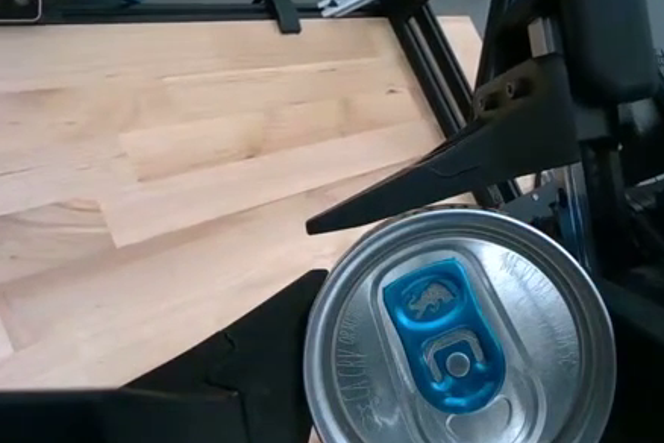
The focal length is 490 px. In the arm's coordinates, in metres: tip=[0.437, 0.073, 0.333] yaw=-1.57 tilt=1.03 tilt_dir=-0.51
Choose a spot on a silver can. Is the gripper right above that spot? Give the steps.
Silver can: pixel (461, 343)
Where the gripper would land: (116, 399)
Error right in the image ≈ -0.016 m (measured in the arm's xy plane; from this camera angle, the point appears right of the landing spot)
Error up in the image ≈ -0.017 m (measured in the arm's xy plane; from this camera angle, the point appears above the landing spot)
Image right, in the arm's axes = (cos(yaw), sin(yaw)) = (cos(-1.57), sin(-1.57)) = (0.001, -1.000)
Image up, in the arm's axes = (-sin(yaw), cos(yaw)) = (1.000, 0.001)
Move = error right × image right + error up × image up = -0.016 × (0.001, -1.000) + (-0.017) × (1.000, 0.001) = (-0.017, 0.016) m
Goal = tip + move = (0.437, 0.073) + (-0.017, 0.016) = (0.420, 0.089) m
Length of the move = √((-0.017)² + 0.016²) = 0.023 m
Lined up (within 0.02 m)? 0.023 ≥ 0.02, so no
